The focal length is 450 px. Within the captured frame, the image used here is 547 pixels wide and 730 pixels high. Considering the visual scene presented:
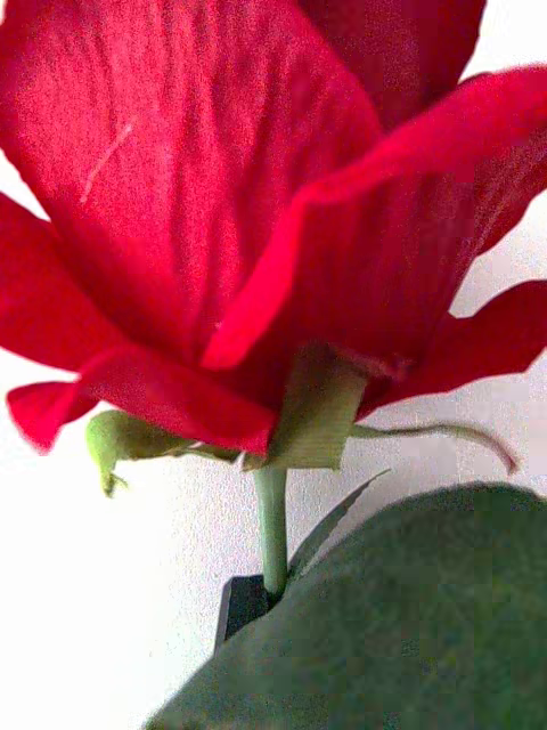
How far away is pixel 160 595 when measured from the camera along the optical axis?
0.351 ft

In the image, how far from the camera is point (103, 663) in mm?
109

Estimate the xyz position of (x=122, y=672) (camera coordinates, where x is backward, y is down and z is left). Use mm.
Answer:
(-109, 75, 36)

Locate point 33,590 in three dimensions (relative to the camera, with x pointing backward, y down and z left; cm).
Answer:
(-11.0, 5.5, 5.8)

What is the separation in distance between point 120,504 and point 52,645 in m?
0.040

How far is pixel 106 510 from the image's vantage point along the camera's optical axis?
109mm

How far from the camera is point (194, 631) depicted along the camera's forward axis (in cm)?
10.7

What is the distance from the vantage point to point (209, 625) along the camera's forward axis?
107mm

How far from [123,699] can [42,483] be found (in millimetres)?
57

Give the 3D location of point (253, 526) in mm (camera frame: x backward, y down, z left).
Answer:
(-106, 38, 3)

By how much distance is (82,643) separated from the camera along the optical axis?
4.32 inches

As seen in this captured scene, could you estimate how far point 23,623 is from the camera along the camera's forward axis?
11.0cm

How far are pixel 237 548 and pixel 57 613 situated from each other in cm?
4.9

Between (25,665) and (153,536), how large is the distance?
0.154ft

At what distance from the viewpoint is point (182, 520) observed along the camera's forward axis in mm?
105

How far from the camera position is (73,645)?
0.110 metres
